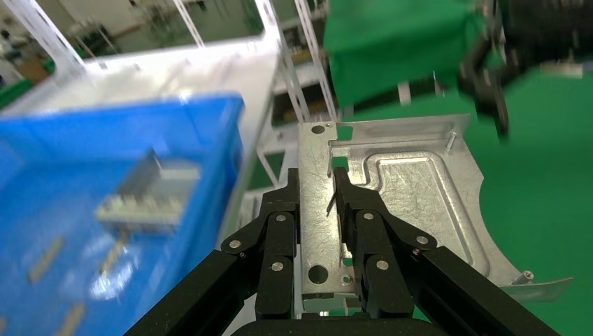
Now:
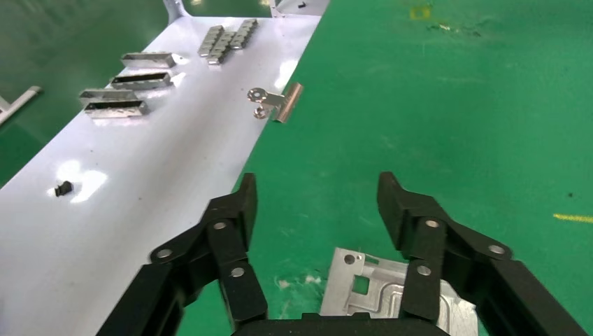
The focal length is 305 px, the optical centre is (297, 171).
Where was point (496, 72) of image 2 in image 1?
[506, 233]
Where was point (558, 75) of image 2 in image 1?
[560, 226]
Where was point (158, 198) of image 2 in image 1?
out of view
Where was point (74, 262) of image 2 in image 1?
out of view
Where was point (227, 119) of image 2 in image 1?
hidden
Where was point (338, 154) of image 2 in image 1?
out of view
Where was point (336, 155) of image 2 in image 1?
out of view
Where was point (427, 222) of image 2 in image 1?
on the gripper
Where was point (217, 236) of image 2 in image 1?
on the gripper
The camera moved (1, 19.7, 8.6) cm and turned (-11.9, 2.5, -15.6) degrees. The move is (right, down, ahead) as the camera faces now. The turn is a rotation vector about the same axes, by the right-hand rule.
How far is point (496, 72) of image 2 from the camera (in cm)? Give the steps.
Same point in image 1: (506, 233)
Lens distortion: small
With the camera's turn undone = (506, 233) rotated by (11.9, -2.5, 15.6) degrees = (466, 217)
Disparity in y = 217 − 72 = 145 px
Pixels from centre = 217 − 171 = 46 px
Depth = (focal length × move down − pixels from centre × move ahead) / disparity = (305 × 19.7 − 46 × 8.6) / 145 = (6008.5 − 395.6) / 145 = 5612.9 / 145 = 38.7 cm
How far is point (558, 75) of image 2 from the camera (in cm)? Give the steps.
Same point in image 1: (560, 226)
Lens distortion: small
With the camera's turn undone = (560, 226) rotated by (11.9, -2.5, 15.6) degrees = (514, 224)
Disparity in y = 224 − 75 = 149 px
Pixels from centre = 224 − 171 = 53 px
Depth = (focal length × move down − pixels from centre × move ahead) / disparity = (305 × 19.7 − 53 × 8.6) / 149 = (6008.5 − 455.8) / 149 = 5552.7 / 149 = 37.3 cm
